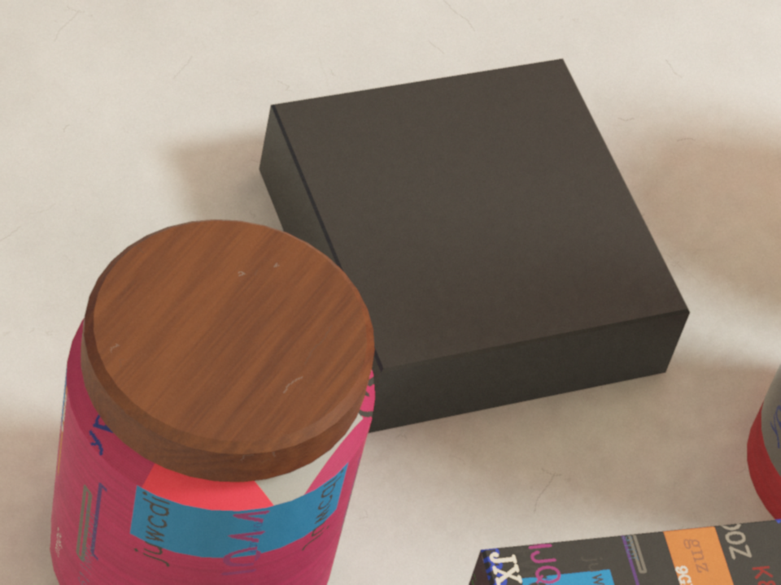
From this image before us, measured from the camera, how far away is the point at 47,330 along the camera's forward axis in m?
0.686

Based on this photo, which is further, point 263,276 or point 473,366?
point 473,366

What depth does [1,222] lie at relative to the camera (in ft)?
2.315

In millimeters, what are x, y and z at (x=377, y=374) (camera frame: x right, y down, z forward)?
(-3, 21, 662)

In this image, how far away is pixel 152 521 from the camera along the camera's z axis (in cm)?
57.8

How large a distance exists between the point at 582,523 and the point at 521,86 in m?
0.129

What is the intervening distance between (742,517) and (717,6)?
0.613 feet

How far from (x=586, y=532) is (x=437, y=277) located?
0.252 feet

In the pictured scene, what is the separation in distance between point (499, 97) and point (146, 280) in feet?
0.569

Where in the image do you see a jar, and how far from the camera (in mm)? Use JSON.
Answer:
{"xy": [211, 413], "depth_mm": 561}

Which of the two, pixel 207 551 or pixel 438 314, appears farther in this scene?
pixel 438 314

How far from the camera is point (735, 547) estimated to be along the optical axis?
1.840ft

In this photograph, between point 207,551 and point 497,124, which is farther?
point 497,124

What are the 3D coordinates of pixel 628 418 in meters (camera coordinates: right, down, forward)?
(0.064, 0.034, 0.698)

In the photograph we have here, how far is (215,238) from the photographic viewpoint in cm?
59.0

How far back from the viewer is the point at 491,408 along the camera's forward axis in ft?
2.274

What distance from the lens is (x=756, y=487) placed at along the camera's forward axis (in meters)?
0.690

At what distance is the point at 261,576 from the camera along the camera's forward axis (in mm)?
597
